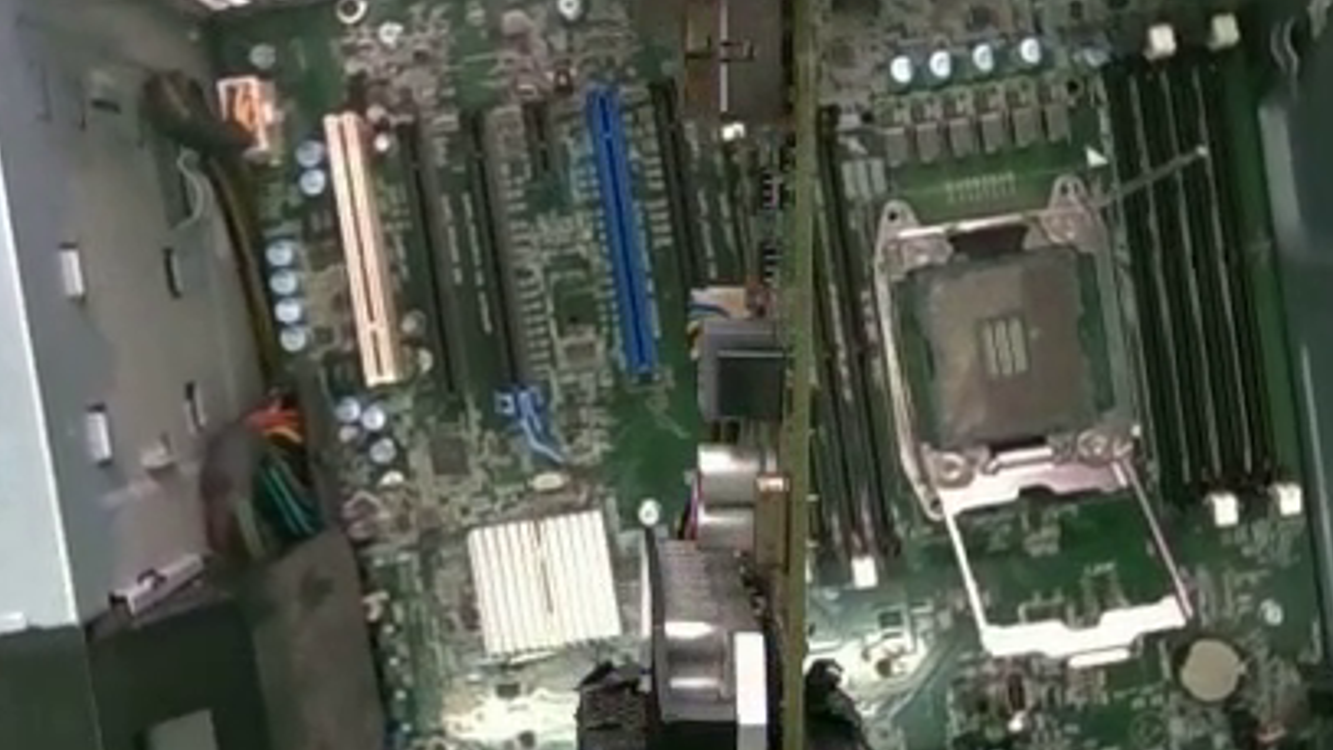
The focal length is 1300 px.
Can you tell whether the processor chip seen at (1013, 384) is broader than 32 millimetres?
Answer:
yes
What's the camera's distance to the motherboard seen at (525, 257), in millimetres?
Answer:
416 millimetres.
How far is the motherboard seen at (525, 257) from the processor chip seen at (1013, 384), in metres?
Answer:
Straight line: 0.162 metres.
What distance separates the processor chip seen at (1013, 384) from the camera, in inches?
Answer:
Close to 16.3 inches.
